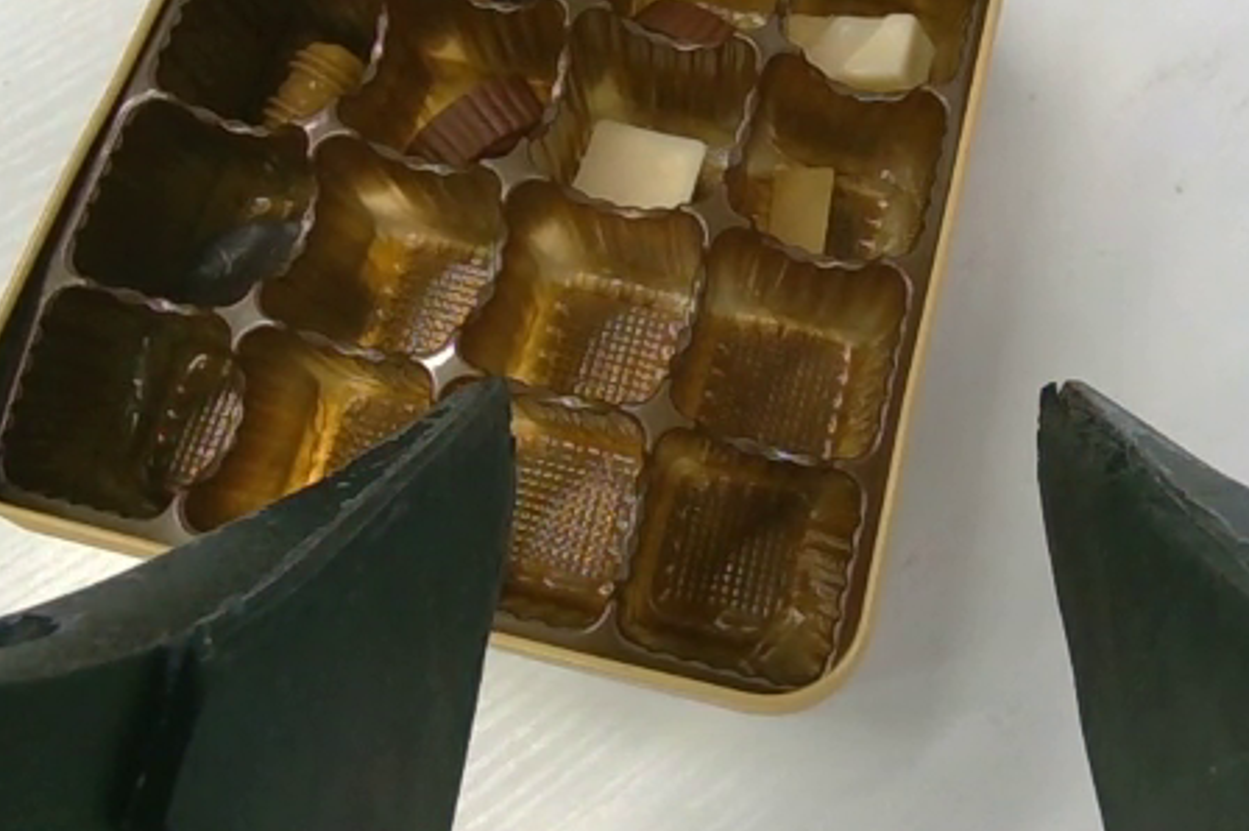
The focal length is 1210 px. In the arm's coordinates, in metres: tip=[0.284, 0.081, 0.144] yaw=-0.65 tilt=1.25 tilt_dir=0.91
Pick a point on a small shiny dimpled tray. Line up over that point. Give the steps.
Small shiny dimpled tray: at (533, 132)
Where the gripper would land: (760, 549)
Error right in the picture ≈ -0.050 m
Error up in the picture ≈ 0.082 m
Picture right, in the arm's axes = (cos(yaw), sin(yaw)) = (cos(-0.65), sin(-0.65)) = (0.796, -0.605)
Picture up, in the arm's axes = (-sin(yaw), cos(yaw)) = (0.605, 0.796)
Move = error right × picture right + error up × picture up = -0.050 × (0.796, -0.605) + 0.082 × (0.605, 0.796) = (0.010, 0.096) m
Goal = tip + move = (0.284, 0.081) + (0.010, 0.096) = (0.294, 0.177) m
Length of the move = √(0.010² + 0.096²) = 0.097 m
Lined up before moving (within 0.02 m)? 0.097 ≥ 0.02, so no
